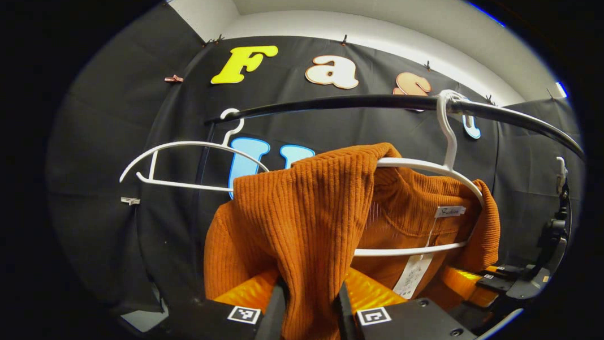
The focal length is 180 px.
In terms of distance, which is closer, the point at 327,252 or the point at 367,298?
the point at 367,298

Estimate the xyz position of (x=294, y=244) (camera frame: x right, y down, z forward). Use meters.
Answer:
(-0.005, 0.054, 0.108)

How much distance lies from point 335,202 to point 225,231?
8.8cm

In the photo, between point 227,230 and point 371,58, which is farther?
point 371,58

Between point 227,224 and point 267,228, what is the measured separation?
0.042m

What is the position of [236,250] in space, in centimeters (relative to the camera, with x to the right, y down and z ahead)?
(-5.2, 7.0, 12.0)

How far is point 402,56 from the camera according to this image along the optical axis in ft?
2.279

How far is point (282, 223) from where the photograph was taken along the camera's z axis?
11.0 centimetres

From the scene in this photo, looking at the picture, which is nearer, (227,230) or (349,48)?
(227,230)

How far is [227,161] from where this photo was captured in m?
0.663

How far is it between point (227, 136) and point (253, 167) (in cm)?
30.6

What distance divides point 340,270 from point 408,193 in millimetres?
95

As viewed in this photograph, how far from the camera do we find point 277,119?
66.4 centimetres

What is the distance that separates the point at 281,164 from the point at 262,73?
0.491 metres

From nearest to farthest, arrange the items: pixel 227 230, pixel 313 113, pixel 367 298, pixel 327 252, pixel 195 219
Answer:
pixel 367 298 → pixel 327 252 → pixel 227 230 → pixel 195 219 → pixel 313 113

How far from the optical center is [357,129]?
63.9 cm

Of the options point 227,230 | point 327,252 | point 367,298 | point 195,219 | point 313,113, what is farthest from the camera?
point 313,113

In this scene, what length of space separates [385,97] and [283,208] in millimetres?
157

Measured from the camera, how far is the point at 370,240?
144 millimetres

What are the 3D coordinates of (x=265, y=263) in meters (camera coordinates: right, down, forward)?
(-0.029, 0.080, 0.118)

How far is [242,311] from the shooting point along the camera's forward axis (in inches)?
2.19

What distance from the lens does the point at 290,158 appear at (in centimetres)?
63.8

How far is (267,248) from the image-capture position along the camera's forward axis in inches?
4.27
